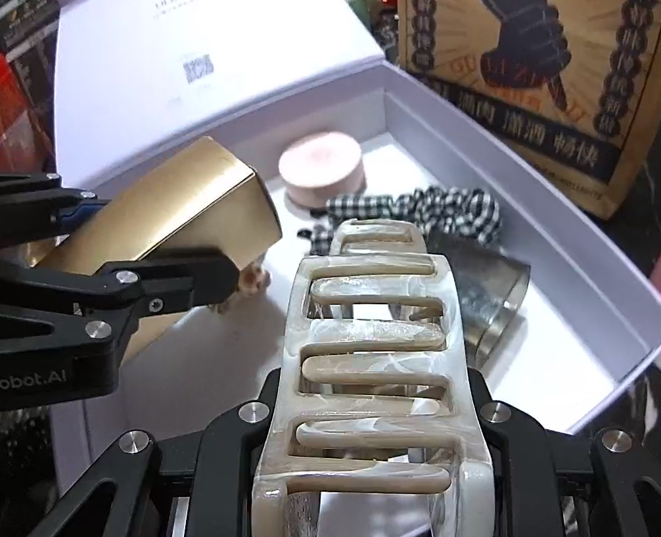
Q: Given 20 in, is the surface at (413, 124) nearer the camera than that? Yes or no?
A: yes
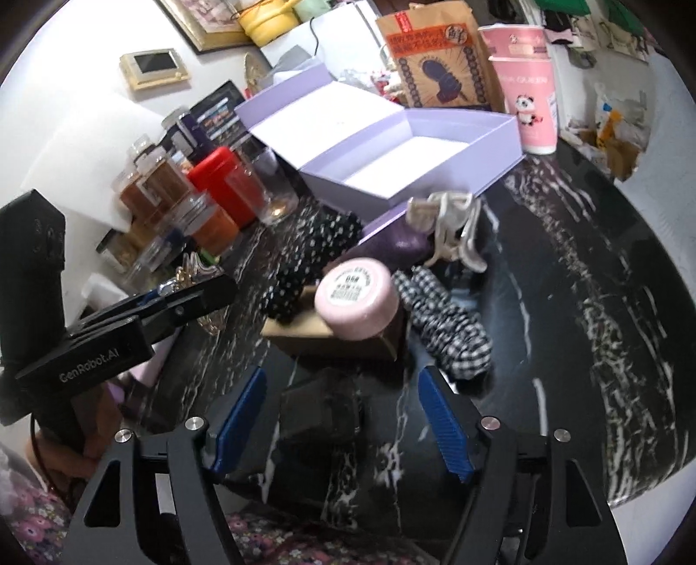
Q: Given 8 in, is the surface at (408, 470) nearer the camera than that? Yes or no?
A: yes
